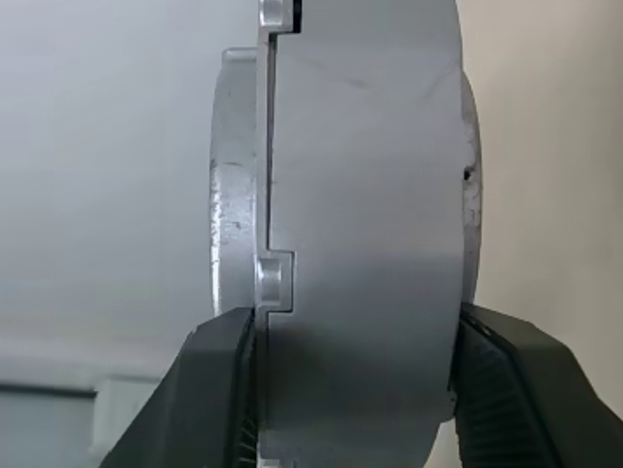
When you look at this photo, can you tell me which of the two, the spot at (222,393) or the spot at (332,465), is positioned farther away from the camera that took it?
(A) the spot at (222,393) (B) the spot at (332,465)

B

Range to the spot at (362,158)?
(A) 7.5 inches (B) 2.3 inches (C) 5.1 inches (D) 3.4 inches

D

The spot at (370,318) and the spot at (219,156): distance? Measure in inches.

1.3 inches

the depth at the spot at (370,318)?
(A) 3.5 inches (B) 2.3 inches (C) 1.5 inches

A

